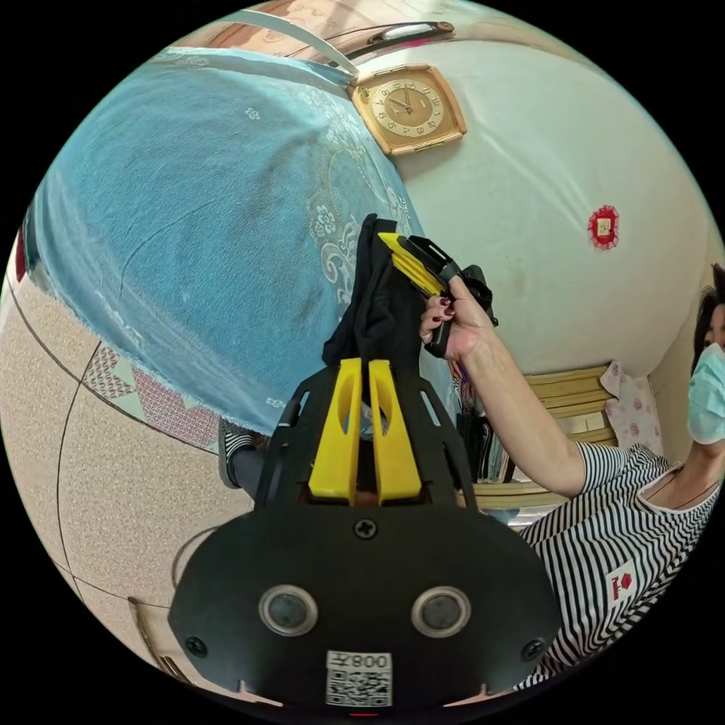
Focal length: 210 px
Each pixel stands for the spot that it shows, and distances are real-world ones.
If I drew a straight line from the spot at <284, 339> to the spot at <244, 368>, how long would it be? 0.051 m.
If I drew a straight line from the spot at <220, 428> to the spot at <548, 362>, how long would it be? 2.886 m.
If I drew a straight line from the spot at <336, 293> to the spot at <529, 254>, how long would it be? 1.485 m.
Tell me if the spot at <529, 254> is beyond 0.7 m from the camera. Yes.
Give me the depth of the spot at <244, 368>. 0.193 m.
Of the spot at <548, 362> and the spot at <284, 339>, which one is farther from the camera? The spot at <548, 362>.
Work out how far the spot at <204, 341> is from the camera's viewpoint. 0.159 m.
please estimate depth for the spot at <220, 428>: 0.662 m.
